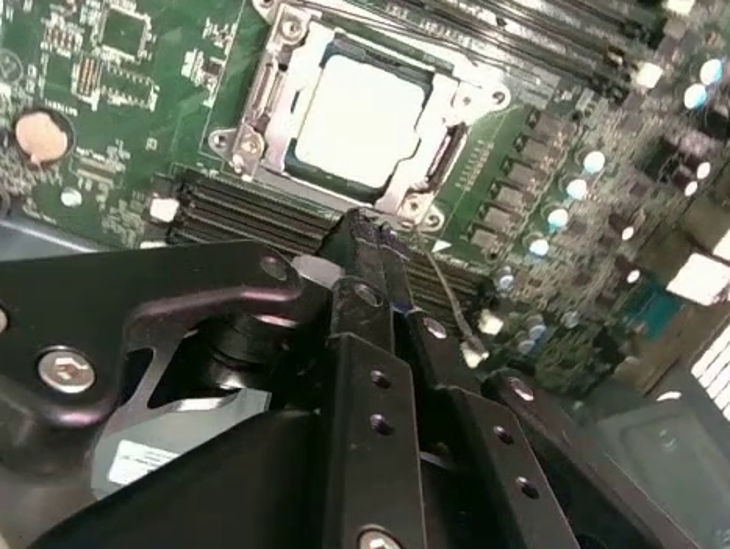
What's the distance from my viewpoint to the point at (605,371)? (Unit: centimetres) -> 30.3 centimetres
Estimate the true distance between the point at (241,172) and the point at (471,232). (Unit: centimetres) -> 9.9 centimetres
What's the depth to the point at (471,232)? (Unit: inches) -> 10.5 inches
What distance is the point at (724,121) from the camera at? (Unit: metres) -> 0.244 metres
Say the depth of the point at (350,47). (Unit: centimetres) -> 22.7 centimetres
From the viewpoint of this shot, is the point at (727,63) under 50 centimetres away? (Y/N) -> Y
